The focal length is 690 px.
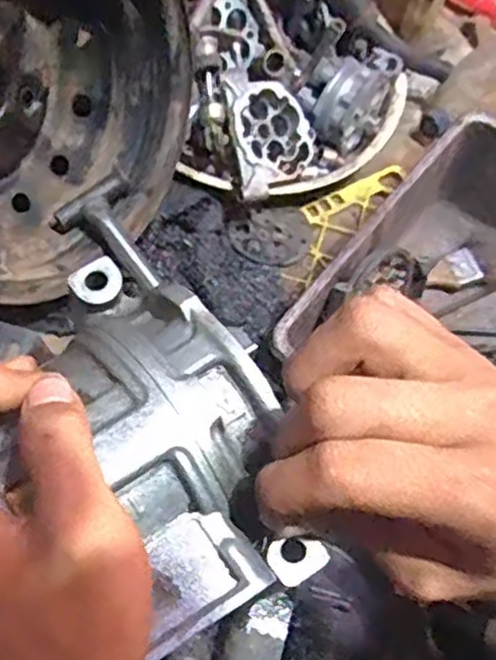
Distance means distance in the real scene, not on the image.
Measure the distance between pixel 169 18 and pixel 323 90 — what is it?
0.253 m

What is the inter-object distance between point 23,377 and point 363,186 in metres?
0.809

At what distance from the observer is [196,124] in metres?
0.875

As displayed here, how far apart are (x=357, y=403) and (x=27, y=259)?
2.098 ft

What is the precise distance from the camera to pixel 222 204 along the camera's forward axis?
908 mm

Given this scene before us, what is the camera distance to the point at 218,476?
229 millimetres

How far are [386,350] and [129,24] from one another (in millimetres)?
659

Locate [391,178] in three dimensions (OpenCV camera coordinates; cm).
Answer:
(17.1, -17.9, 99.2)

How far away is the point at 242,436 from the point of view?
0.789ft

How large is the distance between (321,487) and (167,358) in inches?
2.87

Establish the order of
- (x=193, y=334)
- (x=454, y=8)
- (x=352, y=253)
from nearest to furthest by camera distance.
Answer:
(x=193, y=334)
(x=352, y=253)
(x=454, y=8)

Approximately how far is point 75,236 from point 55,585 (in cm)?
68.1

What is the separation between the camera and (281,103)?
89.2cm

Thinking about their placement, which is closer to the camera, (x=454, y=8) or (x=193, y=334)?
(x=193, y=334)

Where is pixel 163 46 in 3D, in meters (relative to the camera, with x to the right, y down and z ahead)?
(-0.094, -0.277, 0.774)

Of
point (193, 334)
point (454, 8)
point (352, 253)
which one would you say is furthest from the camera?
point (454, 8)

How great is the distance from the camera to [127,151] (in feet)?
2.596

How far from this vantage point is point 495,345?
0.890 m

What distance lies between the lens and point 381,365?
224 mm

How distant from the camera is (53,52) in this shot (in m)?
0.797

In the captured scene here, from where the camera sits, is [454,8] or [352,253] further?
[454,8]

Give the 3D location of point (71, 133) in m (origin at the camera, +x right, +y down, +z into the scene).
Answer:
(-0.209, -0.218, 0.836)

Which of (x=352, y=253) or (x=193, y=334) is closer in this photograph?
(x=193, y=334)
